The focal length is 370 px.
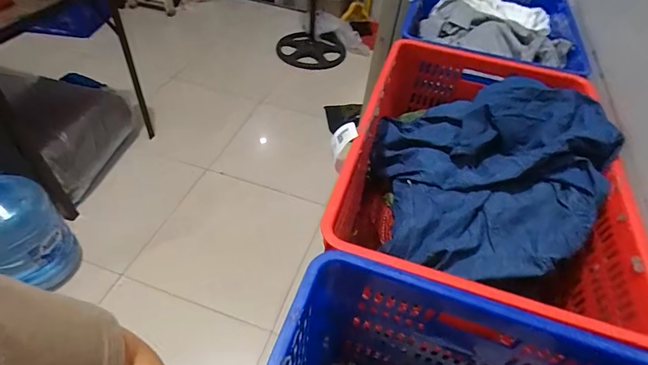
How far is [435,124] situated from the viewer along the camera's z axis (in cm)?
76.1

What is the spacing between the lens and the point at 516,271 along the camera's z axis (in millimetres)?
567

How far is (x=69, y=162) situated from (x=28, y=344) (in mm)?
1495

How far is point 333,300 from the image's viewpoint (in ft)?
1.714

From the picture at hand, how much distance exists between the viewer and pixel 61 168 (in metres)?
1.432

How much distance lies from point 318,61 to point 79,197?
1723 millimetres

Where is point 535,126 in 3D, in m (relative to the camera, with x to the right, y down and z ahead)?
(0.388, -0.103, 0.688)

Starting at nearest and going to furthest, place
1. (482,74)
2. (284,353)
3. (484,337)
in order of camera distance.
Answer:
(284,353) → (484,337) → (482,74)

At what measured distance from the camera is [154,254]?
1.799m

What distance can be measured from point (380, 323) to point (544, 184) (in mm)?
355

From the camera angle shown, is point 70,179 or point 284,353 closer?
point 284,353

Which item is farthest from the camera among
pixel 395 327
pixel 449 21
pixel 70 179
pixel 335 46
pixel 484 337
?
pixel 335 46

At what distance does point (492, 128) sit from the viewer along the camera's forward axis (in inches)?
27.51

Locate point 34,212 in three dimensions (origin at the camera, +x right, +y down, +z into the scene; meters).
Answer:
(-0.965, 0.099, 1.248)

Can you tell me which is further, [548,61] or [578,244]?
[548,61]

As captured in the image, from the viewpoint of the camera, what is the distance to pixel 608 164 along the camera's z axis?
0.611m

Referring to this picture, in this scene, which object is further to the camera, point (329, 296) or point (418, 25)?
point (418, 25)

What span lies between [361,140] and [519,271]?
1.021ft

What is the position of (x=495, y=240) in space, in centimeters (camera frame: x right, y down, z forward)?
(28.1, 9.5, 61.5)

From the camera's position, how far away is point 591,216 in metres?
0.572

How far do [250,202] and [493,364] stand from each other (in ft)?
4.999

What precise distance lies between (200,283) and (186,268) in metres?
0.106

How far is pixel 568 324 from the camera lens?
41.2cm
